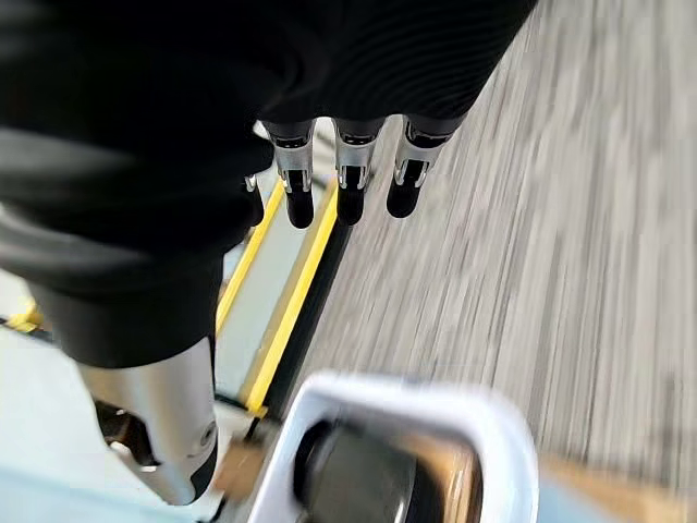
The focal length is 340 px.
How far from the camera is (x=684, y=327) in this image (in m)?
0.499

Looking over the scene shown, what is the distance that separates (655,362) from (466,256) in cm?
50.3

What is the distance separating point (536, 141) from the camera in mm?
933

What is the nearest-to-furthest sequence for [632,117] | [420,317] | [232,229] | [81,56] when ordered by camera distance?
[81,56] → [232,229] → [632,117] → [420,317]

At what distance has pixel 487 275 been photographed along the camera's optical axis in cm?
87.6

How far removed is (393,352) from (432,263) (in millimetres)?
307

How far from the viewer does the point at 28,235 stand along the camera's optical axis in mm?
54

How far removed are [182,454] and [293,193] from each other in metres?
0.125

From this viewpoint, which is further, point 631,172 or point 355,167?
point 631,172

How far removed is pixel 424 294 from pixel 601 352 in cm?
50.8

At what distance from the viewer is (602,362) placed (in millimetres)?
573

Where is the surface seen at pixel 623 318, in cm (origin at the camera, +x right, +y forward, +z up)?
(48.8, 57.6, -6.8)

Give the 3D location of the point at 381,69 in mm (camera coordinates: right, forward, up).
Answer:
(11, 76, 46)

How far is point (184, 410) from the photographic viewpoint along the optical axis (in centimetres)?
8.2

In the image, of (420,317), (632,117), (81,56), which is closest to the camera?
(81,56)

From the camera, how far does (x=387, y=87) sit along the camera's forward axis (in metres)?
0.082

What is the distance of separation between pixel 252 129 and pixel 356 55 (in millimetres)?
29

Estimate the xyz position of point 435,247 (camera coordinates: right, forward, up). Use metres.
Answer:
(0.333, 1.111, 0.098)

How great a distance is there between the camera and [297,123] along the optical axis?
4.68 inches

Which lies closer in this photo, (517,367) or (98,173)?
(98,173)

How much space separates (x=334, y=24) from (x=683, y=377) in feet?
2.193

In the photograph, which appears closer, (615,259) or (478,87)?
(478,87)

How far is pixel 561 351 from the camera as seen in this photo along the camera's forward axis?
63.9 centimetres
